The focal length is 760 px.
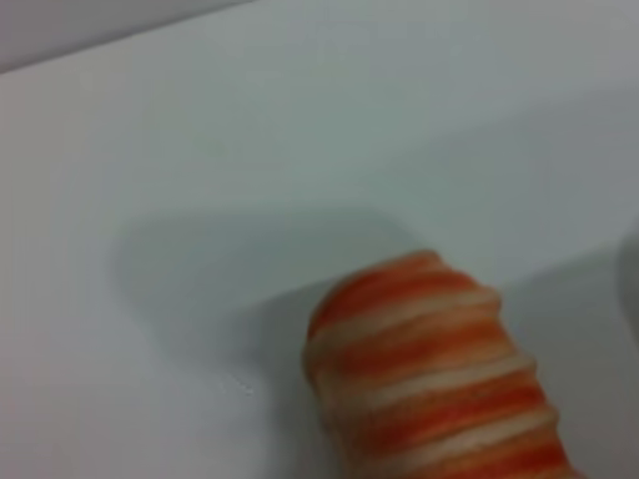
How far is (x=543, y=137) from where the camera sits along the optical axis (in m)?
0.294

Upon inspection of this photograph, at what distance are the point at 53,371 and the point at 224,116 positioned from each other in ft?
0.373

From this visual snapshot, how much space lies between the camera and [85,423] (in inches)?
9.60

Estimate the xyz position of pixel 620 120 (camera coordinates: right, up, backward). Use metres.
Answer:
(0.115, 0.046, -0.298)

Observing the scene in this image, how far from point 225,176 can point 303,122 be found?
38 millimetres

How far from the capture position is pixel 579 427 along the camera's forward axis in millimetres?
248

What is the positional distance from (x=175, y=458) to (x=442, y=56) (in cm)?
18.5

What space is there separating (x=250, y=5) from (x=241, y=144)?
2.65 inches

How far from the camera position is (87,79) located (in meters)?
0.299

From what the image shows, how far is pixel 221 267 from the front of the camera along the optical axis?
0.877ft

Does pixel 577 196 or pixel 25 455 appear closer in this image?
pixel 25 455

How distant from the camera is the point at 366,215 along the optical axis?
27.8 cm

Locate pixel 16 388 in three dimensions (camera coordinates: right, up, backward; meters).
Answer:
(-0.099, -0.049, -0.248)

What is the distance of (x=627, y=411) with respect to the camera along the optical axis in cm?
25.1

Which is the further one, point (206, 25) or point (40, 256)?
point (206, 25)

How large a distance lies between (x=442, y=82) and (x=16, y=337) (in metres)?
0.185

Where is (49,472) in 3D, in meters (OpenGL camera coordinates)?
(-0.084, -0.073, -0.238)

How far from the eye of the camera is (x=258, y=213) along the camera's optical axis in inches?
10.89

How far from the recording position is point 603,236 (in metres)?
0.277

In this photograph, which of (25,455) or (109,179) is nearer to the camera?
(25,455)

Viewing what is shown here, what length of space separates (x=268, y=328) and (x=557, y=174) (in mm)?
122
